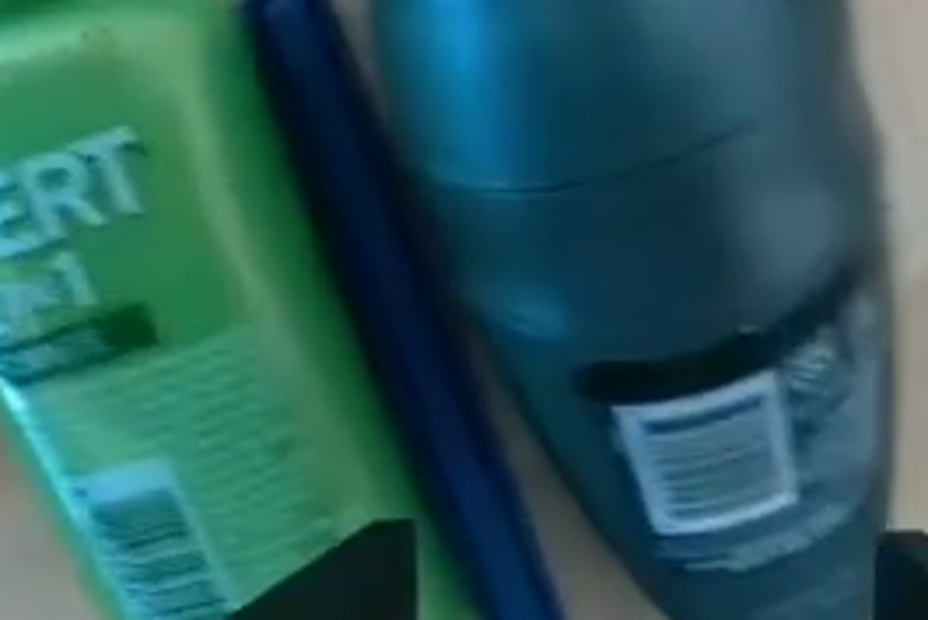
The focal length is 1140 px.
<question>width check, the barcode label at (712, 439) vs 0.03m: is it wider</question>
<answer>No.</answer>
